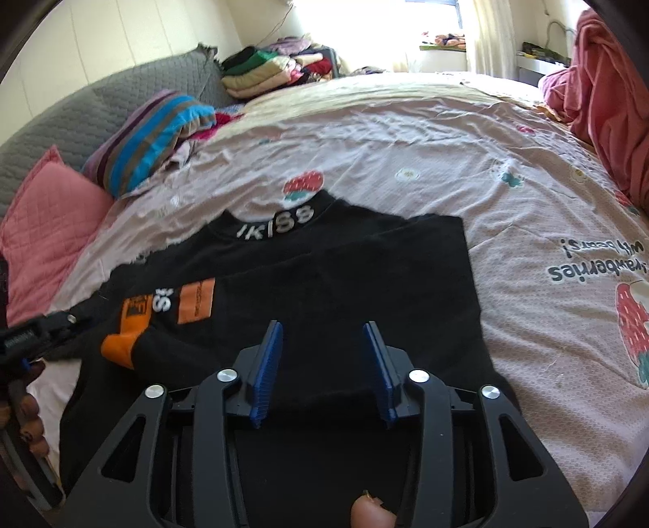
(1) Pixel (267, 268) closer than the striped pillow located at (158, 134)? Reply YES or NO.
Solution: YES
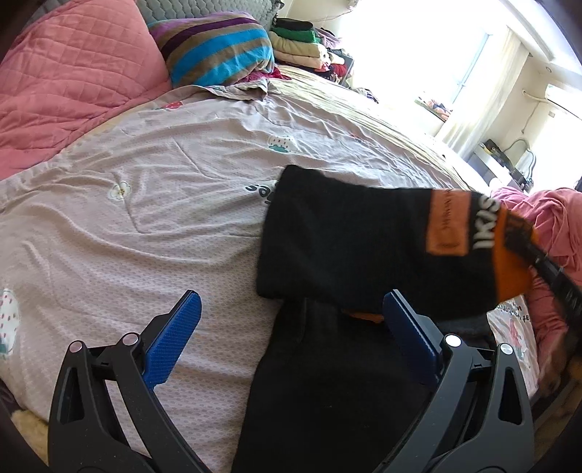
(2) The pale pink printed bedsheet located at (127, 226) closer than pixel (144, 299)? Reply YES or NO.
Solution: NO
